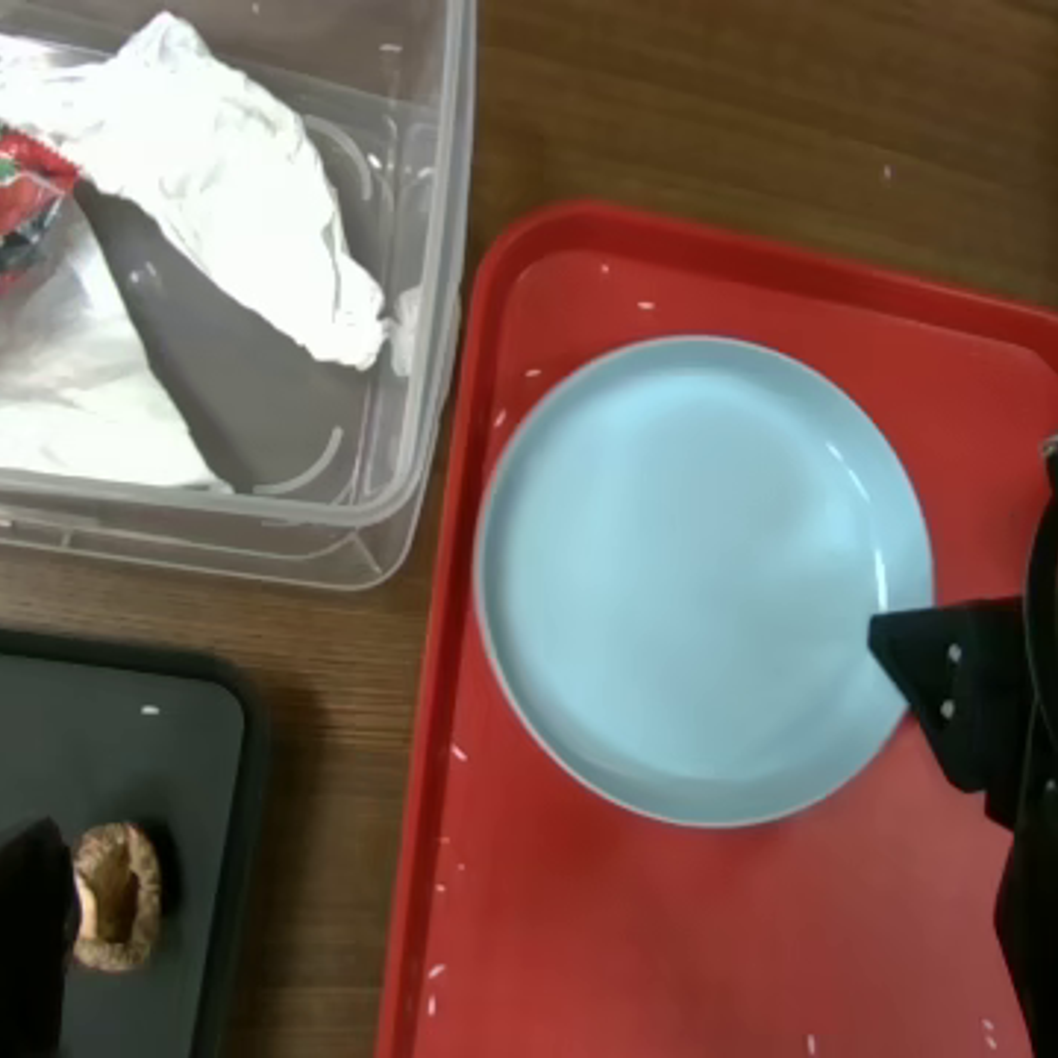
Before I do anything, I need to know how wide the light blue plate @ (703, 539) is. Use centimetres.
Close to 16.2 cm.
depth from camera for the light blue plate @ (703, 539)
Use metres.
It's roughly 0.378 m from the lens.
